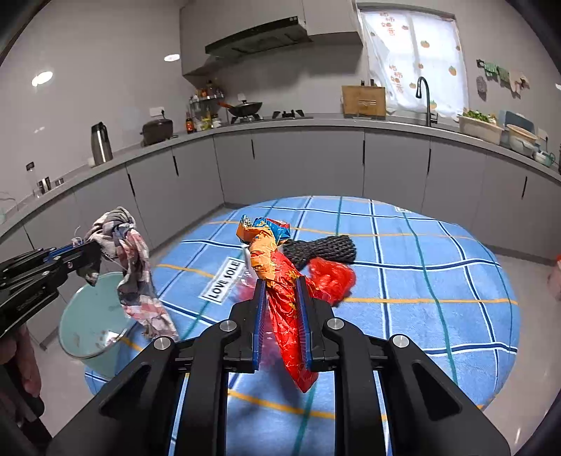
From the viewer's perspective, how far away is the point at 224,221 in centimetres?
46.3

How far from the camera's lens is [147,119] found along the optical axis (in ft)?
5.141

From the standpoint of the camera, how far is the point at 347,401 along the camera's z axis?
41mm

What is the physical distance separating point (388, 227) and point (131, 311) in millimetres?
437

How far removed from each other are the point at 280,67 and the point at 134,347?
86.87 inches

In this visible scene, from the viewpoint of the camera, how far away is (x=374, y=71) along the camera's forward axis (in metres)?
1.289

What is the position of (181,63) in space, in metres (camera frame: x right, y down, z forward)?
(-1.030, -1.782, 1.637)

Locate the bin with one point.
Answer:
(90, 322)

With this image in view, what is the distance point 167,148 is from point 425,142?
169.9cm

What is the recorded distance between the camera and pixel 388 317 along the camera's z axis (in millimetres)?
224

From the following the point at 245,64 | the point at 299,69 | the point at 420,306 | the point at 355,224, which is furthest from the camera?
the point at 245,64

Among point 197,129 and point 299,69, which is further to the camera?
point 197,129

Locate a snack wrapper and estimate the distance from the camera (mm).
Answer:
(277,267), 128 mm

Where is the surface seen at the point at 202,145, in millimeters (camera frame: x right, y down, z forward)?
(-618, -692, 1618)

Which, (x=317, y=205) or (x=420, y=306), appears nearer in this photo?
(x=420, y=306)

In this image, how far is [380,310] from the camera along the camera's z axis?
237mm

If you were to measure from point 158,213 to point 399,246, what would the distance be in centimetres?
149.7

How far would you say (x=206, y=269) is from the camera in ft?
1.079

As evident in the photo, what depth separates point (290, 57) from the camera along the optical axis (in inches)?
59.98
